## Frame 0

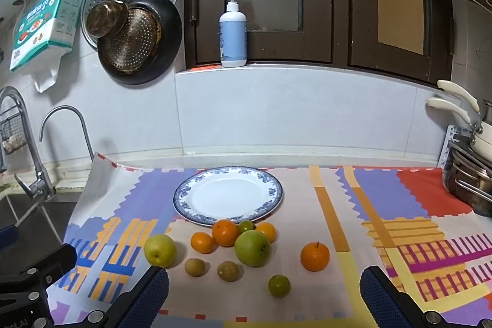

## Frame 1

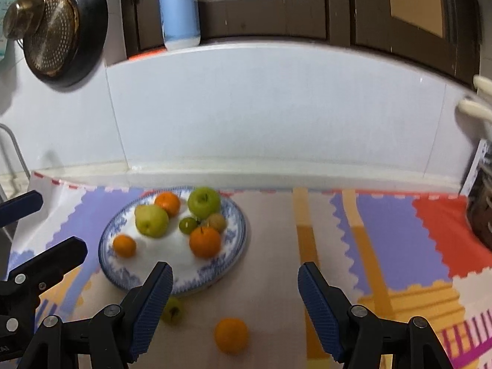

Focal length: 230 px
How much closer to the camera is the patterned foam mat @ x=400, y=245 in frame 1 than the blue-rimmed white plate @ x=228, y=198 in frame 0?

181 mm.

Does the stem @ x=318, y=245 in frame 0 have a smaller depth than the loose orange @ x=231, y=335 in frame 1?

No.

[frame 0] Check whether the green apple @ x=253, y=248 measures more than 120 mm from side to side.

No.

